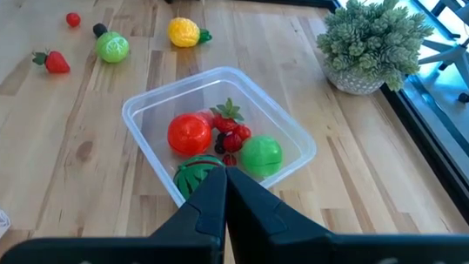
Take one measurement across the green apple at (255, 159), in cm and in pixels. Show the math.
Real size ≈ 5.3 cm
Endpoints: (242, 166), (280, 147)
Apparent size = √((280 − 242)² + (166 − 147)²) = 42 px
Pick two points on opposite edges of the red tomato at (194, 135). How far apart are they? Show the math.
Real size ≈ 5.5 cm
Endpoints: (167, 135), (211, 135)
Apparent size = 211 − 167 = 44 px
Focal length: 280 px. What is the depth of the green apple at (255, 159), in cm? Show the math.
Depth = focal length × real size ÷ apparent size = 280 × 5.3 ÷ 42 = 35.3 cm
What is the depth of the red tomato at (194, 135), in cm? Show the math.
Depth = focal length × real size ÷ apparent size = 280 × 5.5 ÷ 44 = 35.0 cm
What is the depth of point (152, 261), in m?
0.04
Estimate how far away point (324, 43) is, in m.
0.47
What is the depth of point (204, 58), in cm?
54.0
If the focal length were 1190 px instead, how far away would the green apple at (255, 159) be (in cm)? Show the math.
Depth = focal length × real size ÷ apparent size = 1190 × 5.3 ÷ 42 = 150.2 cm
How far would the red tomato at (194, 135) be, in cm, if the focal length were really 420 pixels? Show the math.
Depth = focal length × real size ÷ apparent size = 420 × 5.5 ÷ 44 = 52.5 cm
